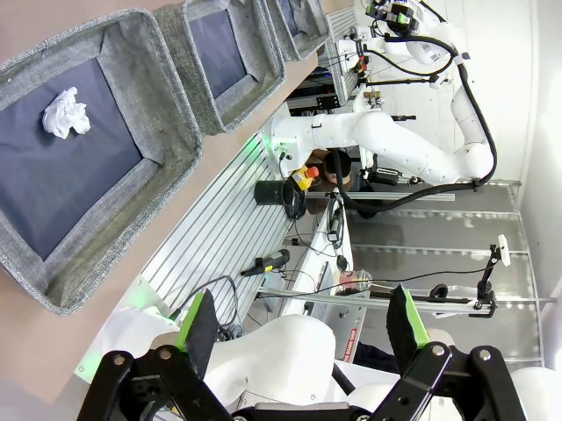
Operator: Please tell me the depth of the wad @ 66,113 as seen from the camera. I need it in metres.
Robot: 0.272 metres.
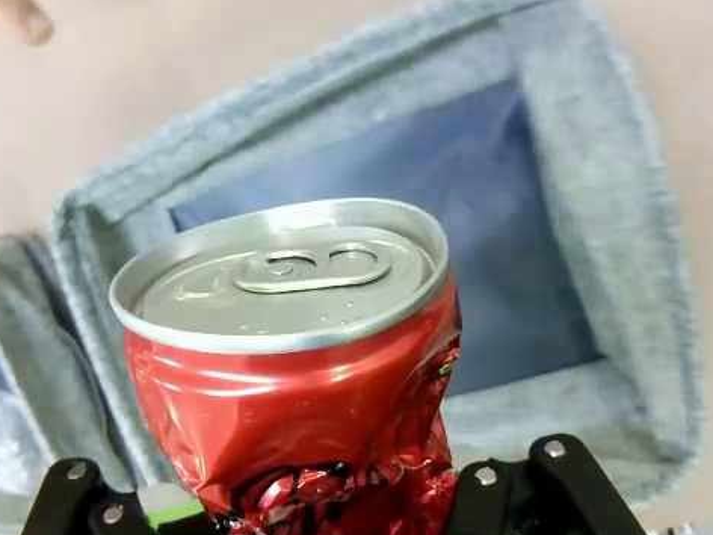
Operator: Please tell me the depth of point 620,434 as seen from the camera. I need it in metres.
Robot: 0.255 metres.
